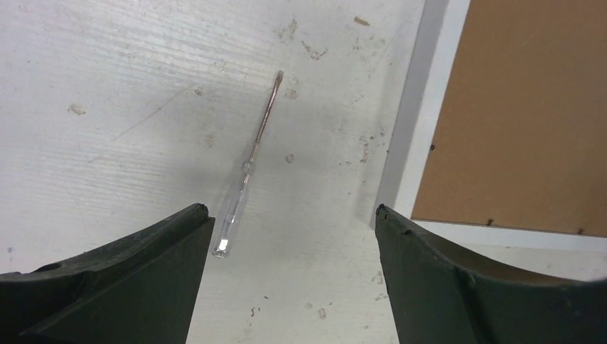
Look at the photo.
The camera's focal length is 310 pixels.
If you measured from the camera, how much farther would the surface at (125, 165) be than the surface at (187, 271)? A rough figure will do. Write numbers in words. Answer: eight centimetres
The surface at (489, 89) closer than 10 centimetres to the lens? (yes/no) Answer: no
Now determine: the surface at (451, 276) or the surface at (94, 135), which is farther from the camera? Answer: the surface at (94, 135)
